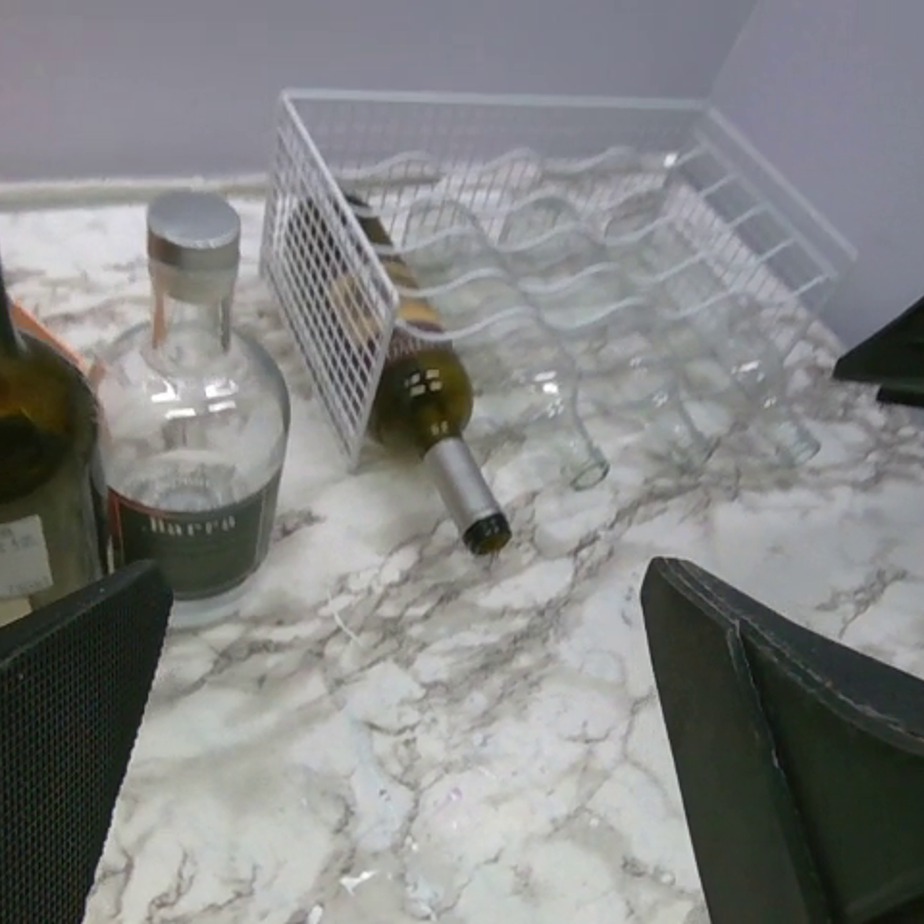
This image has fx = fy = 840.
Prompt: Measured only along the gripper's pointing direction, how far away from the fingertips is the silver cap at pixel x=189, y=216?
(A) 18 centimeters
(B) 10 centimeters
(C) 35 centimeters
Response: (A)

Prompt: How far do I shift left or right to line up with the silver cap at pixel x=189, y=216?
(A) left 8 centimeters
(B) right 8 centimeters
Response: (A)

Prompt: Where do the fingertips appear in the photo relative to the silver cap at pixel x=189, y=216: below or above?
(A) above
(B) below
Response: (B)

